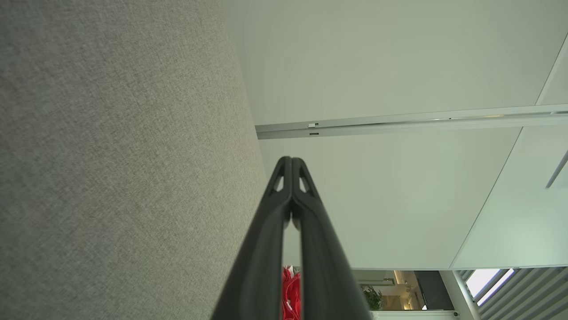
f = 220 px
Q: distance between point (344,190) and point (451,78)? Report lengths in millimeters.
511 millimeters
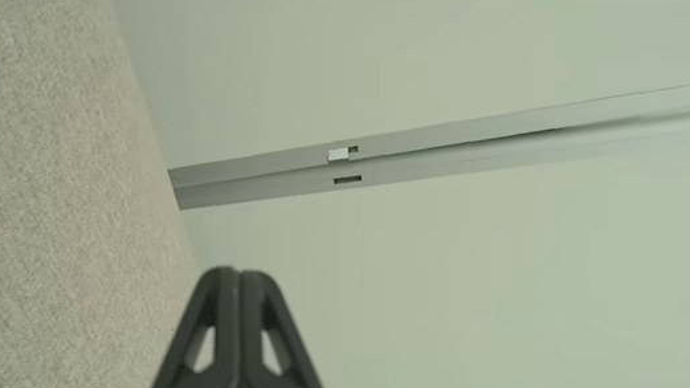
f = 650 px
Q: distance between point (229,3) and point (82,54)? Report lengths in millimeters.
380 millimeters
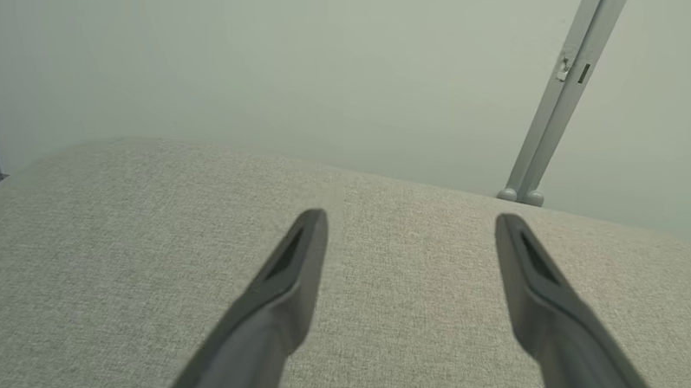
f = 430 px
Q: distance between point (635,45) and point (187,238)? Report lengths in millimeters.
684 millimeters
